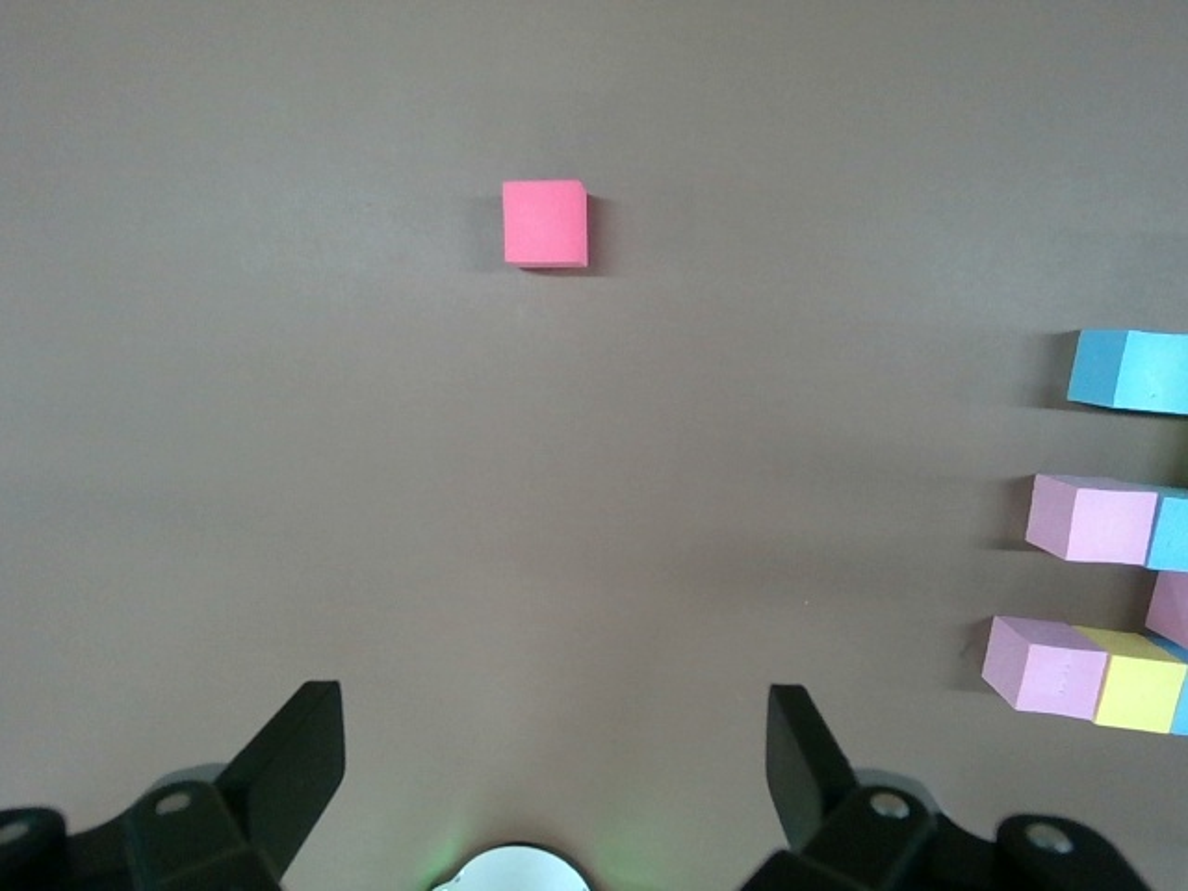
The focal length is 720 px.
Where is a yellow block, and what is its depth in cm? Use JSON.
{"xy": [1144, 676], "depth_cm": 58.0}
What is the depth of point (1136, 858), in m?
0.672
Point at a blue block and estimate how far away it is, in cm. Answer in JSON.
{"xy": [1123, 370], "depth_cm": 53.8}
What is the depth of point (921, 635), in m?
0.646
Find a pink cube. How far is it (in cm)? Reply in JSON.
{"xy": [542, 208], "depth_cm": 54.3}
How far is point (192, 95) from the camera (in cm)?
59.9
